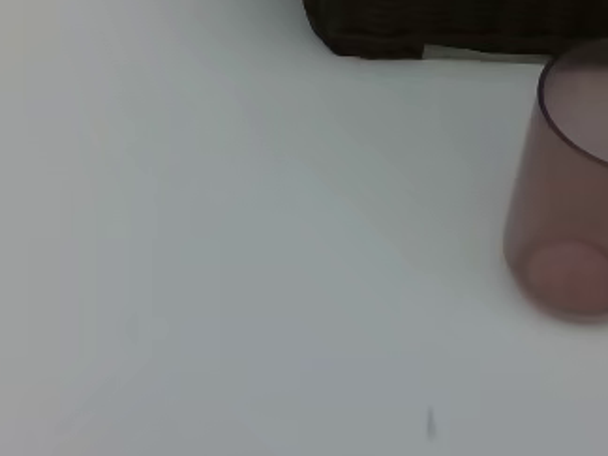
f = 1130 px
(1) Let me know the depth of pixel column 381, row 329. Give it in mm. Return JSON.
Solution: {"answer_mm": 440}
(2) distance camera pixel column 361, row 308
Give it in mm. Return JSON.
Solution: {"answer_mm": 445}
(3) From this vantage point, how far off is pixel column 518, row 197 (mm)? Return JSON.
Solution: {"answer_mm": 429}
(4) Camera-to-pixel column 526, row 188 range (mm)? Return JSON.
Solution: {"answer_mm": 417}
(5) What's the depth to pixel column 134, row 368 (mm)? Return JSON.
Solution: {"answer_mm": 423}
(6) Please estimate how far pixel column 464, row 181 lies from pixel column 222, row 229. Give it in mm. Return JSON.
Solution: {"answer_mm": 108}
